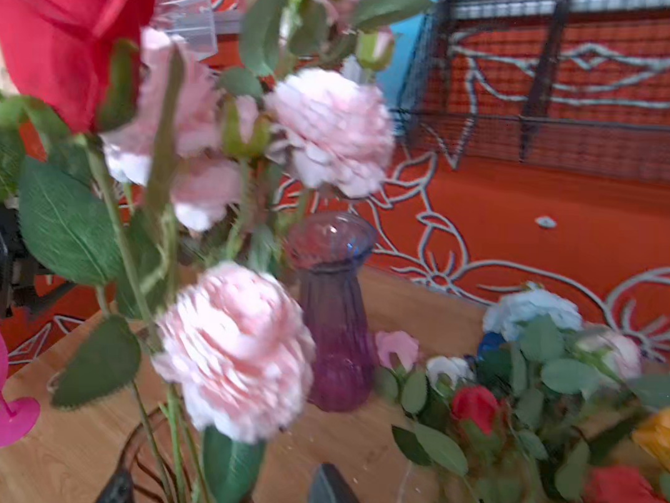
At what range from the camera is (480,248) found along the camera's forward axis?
2.284 ft

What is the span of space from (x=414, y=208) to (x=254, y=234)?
0.510 meters

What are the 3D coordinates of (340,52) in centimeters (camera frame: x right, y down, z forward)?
(0.1, -12.5, 29.2)

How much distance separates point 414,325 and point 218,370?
54.5 cm

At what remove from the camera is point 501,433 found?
47.2 centimetres

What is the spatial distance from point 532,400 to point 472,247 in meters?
0.263

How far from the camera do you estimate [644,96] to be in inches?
20.57

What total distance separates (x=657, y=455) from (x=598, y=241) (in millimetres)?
227

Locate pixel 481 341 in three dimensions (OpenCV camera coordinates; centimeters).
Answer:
(17.4, 10.6, 59.9)

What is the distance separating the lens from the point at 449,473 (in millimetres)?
494

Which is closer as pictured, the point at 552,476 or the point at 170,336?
the point at 170,336

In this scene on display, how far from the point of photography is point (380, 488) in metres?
0.477

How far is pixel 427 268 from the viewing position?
75.9 centimetres

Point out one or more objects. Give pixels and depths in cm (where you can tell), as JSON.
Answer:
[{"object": "red rose", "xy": [55, 13]}, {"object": "purple vase", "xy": [332, 312], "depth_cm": 47.5}]

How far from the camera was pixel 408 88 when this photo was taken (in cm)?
49.4

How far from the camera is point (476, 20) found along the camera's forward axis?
54.3 cm

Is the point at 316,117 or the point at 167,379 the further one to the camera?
the point at 316,117

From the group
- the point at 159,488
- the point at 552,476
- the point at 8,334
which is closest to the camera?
the point at 159,488
